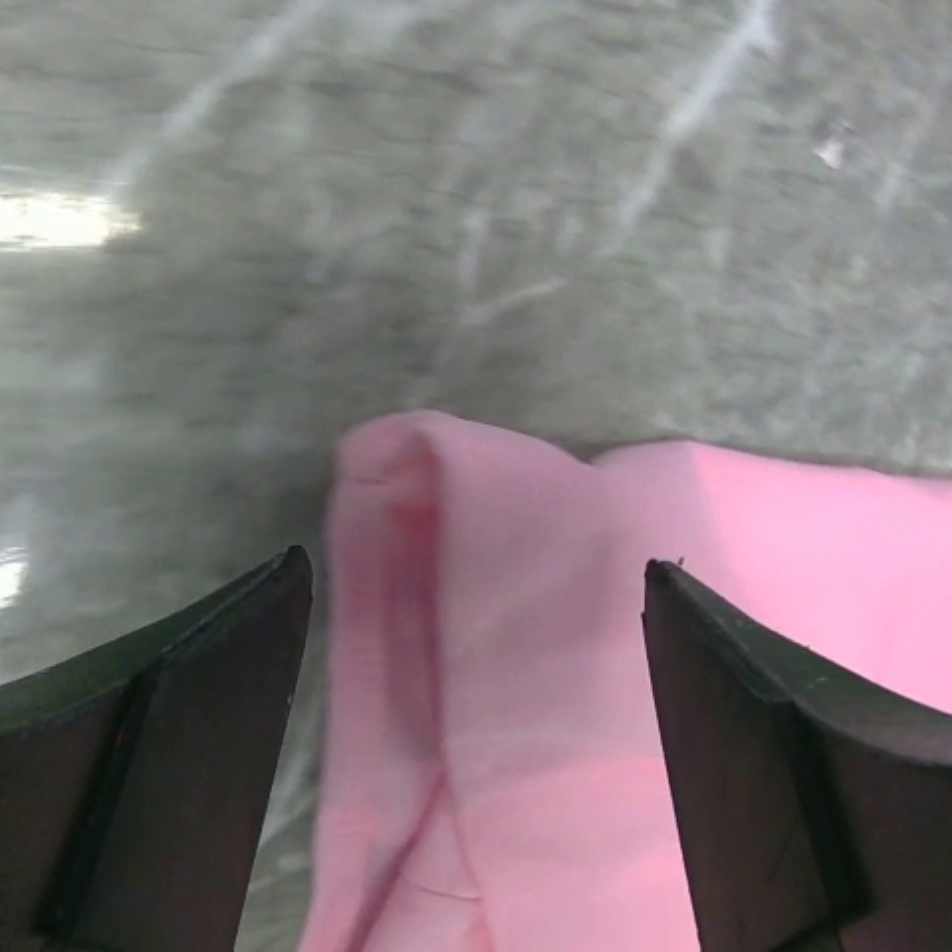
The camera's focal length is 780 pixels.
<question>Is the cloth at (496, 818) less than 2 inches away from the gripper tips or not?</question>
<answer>no</answer>
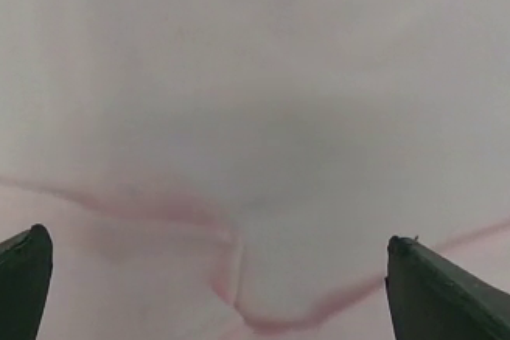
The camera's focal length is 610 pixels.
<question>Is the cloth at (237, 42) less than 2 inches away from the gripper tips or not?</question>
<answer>no</answer>
